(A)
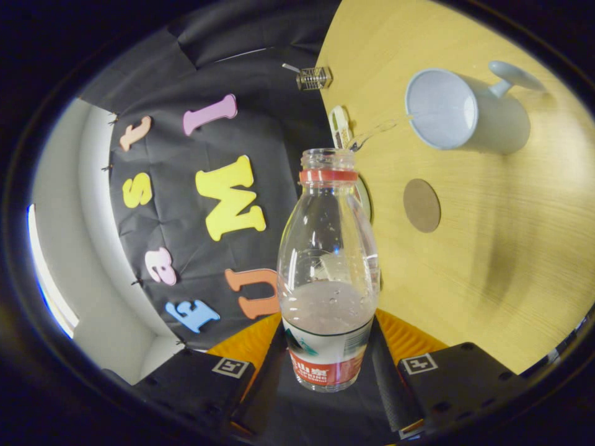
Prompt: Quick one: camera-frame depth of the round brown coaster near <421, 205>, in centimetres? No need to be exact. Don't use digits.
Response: thirty centimetres

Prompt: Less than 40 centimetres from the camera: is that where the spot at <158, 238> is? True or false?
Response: false

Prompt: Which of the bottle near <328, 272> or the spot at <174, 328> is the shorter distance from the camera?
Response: the bottle near <328, 272>

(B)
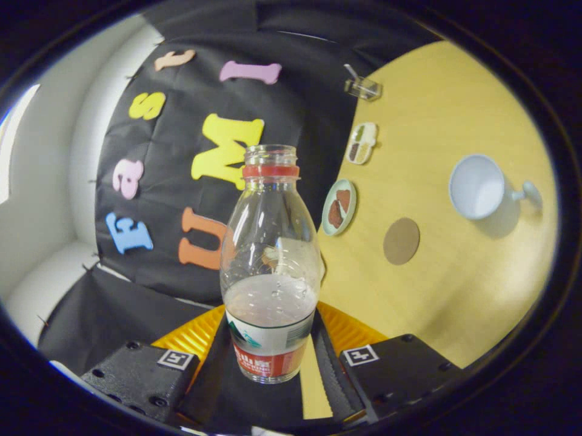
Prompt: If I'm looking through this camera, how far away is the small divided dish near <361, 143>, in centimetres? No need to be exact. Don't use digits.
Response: sixty centimetres

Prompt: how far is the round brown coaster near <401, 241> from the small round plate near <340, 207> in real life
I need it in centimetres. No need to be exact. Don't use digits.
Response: thirty-three centimetres

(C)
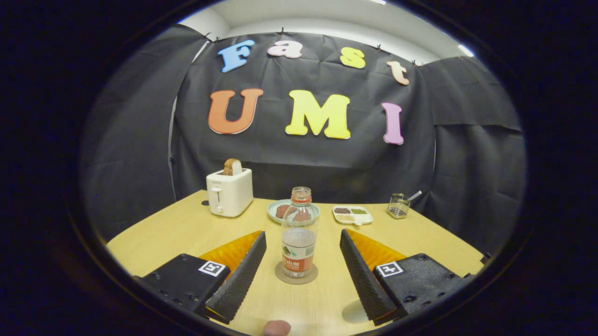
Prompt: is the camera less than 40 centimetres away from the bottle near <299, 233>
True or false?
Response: true

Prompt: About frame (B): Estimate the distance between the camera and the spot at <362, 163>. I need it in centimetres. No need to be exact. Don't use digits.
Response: sixty centimetres

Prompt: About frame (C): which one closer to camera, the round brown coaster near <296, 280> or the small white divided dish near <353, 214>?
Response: the round brown coaster

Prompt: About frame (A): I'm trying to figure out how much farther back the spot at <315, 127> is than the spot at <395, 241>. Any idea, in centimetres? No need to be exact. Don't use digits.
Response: thirty-six centimetres

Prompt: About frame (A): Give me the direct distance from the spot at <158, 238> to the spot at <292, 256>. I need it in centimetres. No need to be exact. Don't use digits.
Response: one hundred six centimetres

